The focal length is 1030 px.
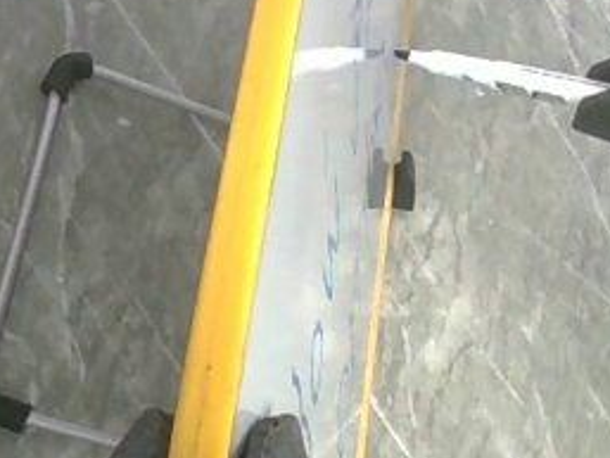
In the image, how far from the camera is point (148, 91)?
42.5 centimetres

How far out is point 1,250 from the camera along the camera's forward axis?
0.362 metres

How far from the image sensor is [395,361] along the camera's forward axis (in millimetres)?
450

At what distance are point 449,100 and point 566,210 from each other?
0.089 metres

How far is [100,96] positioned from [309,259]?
0.876 ft

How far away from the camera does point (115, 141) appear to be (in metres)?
0.408

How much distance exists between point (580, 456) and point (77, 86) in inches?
11.50

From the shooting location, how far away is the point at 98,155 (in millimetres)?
401

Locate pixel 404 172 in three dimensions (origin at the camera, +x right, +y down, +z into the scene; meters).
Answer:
(0.047, -0.026, 0.499)

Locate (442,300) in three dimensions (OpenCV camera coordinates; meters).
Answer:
(0.064, 0.034, 0.482)

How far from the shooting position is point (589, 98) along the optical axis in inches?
13.89

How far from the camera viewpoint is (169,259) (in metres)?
0.401

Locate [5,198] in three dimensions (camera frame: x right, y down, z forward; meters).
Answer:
(-0.109, -0.011, 0.371)

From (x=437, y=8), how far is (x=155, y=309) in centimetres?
26.9

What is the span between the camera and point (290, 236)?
146 millimetres

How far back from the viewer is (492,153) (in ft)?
1.794
